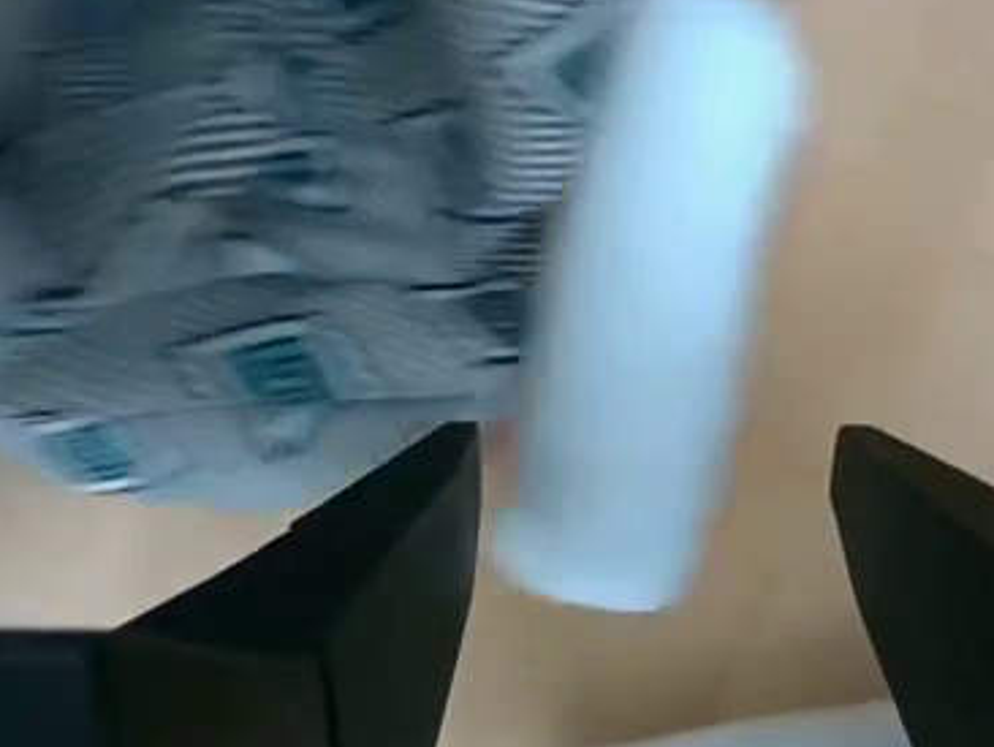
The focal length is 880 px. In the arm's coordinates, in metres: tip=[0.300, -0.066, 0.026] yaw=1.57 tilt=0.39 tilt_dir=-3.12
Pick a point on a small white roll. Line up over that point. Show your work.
Small white roll: pixel (650, 292)
Where the gripper would land: (640, 442)
Error right in the image ≈ 0.001 m
Error up in the image ≈ 0.022 m
Image right, in the arm's axes = (cos(yaw), sin(yaw)) = (cos(1.57), sin(1.57)) = (0.001, 1.000)
Image up, in the arm's axes = (-sin(yaw), cos(yaw)) = (-1.000, 0.001)
Move = error right × image right + error up × image up = 0.001 × (0.001, 1.000) + 0.022 × (-1.000, 0.001) = (-0.022, 0.001) m
Goal = tip + move = (0.300, -0.066) + (-0.022, 0.001) = (0.278, -0.065) m
Distance to move = √((-0.022)² + 0.001²) = 0.022 m
Lined up to begin with (within 0.02 m)? 0.022 ≥ 0.02, so no
